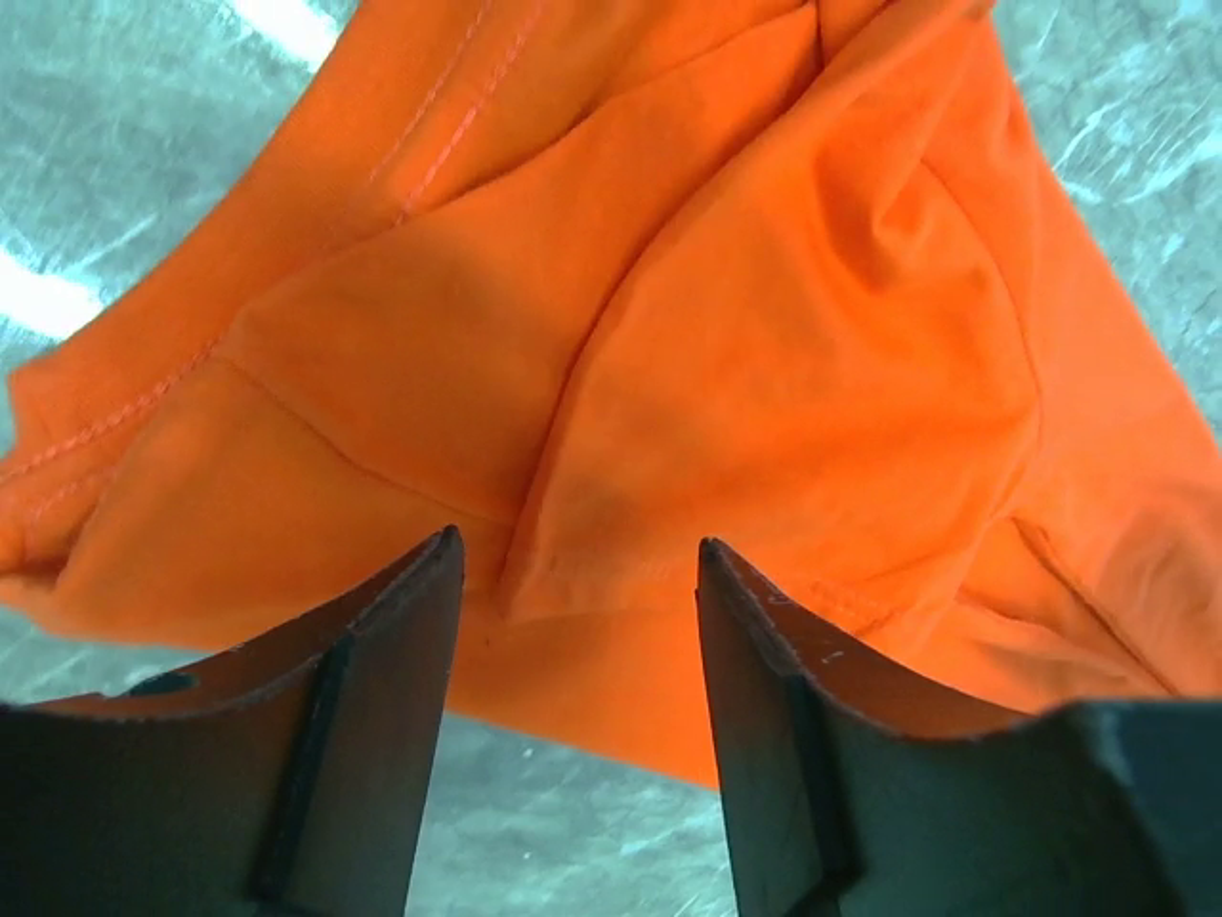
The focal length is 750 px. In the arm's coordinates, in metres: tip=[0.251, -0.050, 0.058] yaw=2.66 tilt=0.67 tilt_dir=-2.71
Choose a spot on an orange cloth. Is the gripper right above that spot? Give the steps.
Orange cloth: pixel (596, 285)
Spot straight below the gripper: (512, 479)
Error right in the picture ≈ 0.022 m
Error up in the picture ≈ 0.046 m
Picture right, in the arm's axes = (cos(yaw), sin(yaw)) = (cos(2.66), sin(2.66)) = (-0.886, 0.463)
Picture up, in the arm's axes = (-sin(yaw), cos(yaw)) = (-0.463, -0.886)
Move = error right × picture right + error up × picture up = 0.022 × (-0.886, 0.463) + 0.046 × (-0.463, -0.886) = (-0.041, -0.031) m
New position = tip + move = (0.251, -0.050) + (-0.041, -0.031) = (0.210, -0.081) m
Distance to move = √((-0.041)² + (-0.031)²) = 0.051 m
Lined up (within 0.02 m)? 0.051 ≥ 0.02, so no
